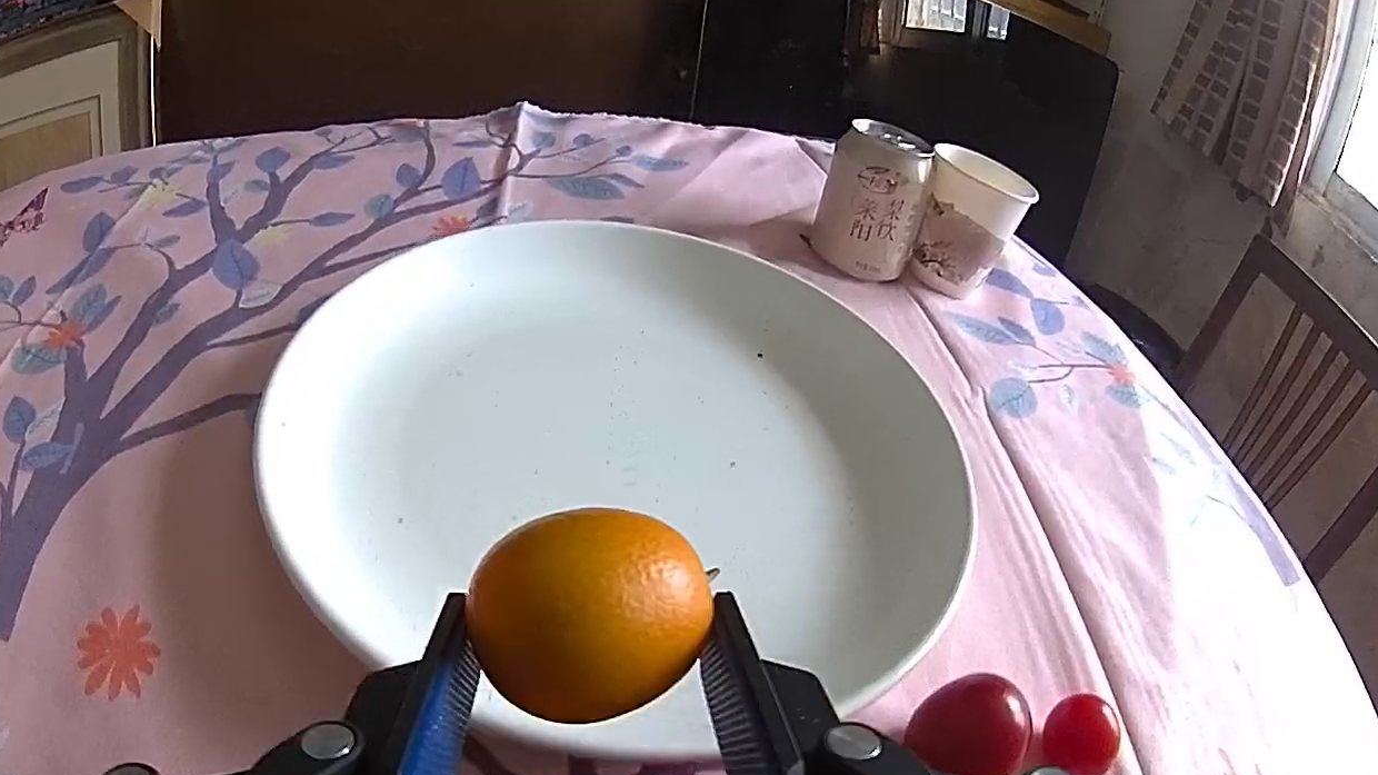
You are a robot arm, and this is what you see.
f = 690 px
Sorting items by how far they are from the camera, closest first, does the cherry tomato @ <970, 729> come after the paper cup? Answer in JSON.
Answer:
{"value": "no"}
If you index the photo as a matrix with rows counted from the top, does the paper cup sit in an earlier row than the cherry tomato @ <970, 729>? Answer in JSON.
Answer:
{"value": "yes"}
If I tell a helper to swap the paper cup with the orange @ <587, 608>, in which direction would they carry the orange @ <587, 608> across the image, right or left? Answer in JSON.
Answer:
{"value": "right"}
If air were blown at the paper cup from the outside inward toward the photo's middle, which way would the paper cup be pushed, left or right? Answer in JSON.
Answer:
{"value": "left"}
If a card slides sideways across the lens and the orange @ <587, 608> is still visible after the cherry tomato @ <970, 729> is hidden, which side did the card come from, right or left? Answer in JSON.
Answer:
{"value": "right"}
